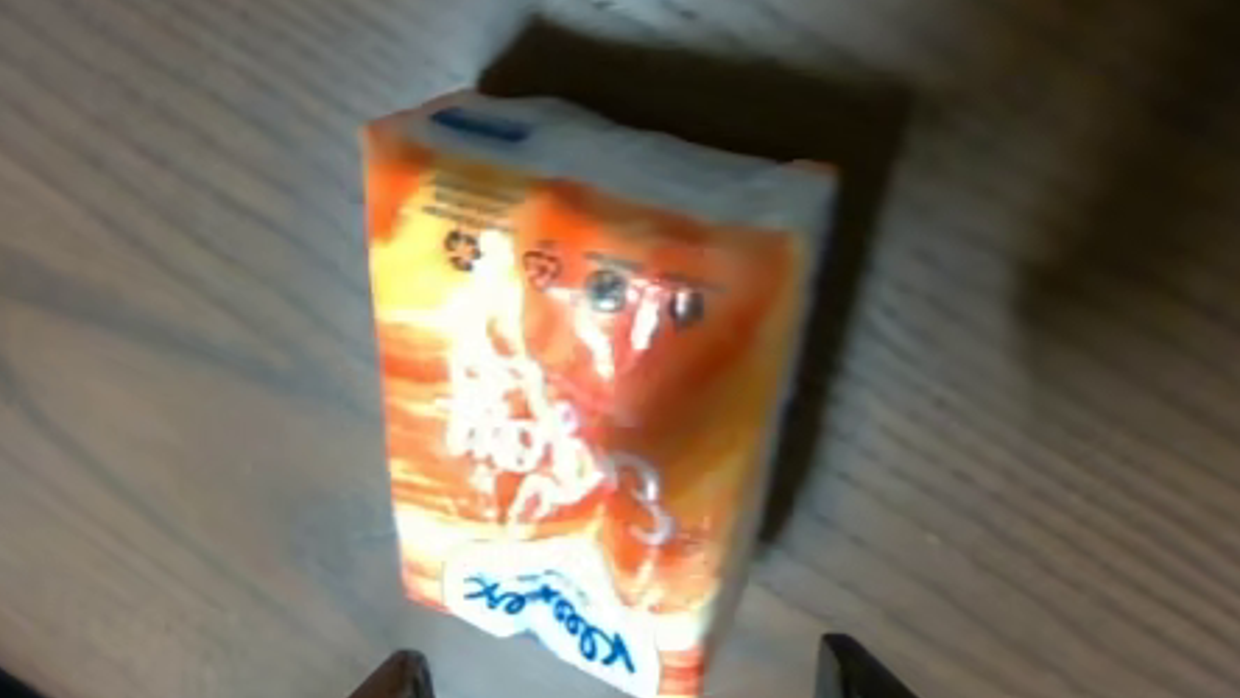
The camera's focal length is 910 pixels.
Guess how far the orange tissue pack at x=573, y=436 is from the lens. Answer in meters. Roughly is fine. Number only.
0.10
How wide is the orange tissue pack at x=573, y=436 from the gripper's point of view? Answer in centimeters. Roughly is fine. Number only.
5
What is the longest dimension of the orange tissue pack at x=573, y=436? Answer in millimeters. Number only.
68
